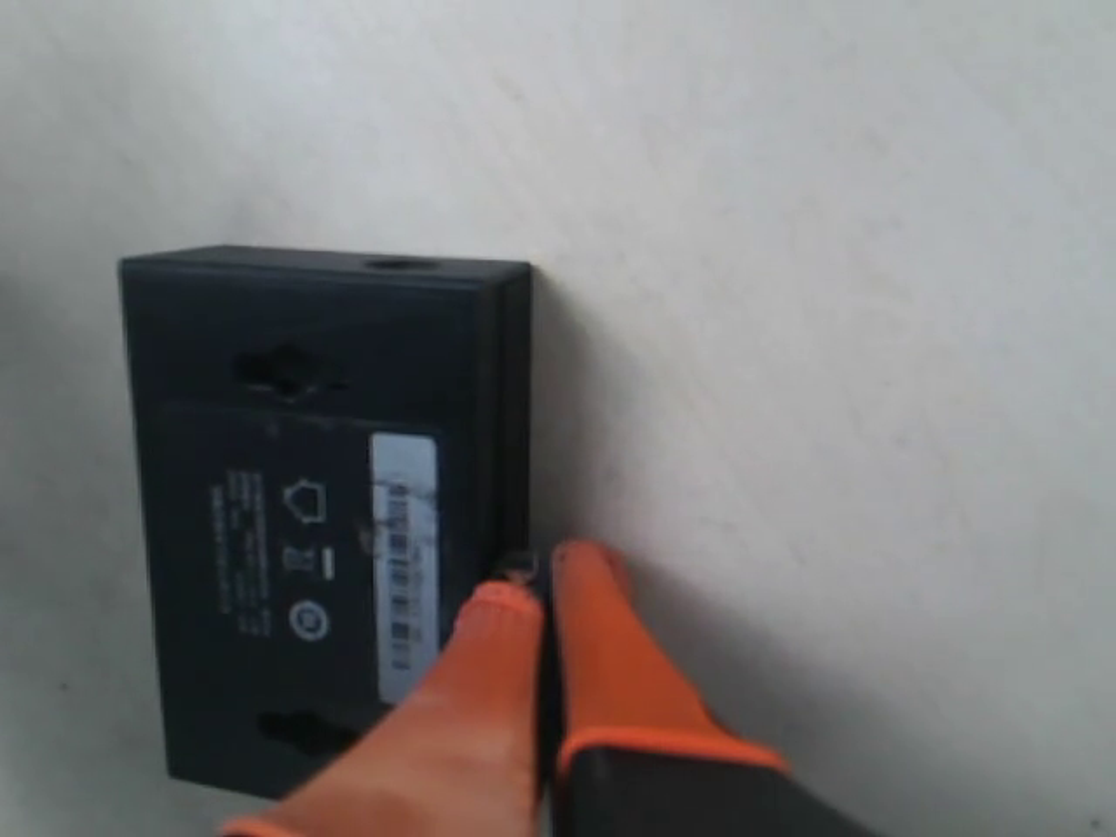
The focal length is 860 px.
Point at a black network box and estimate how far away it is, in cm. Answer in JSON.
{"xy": [332, 401], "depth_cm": 11.0}
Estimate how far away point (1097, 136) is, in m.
0.117
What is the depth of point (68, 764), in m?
0.178
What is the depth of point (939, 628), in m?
0.138
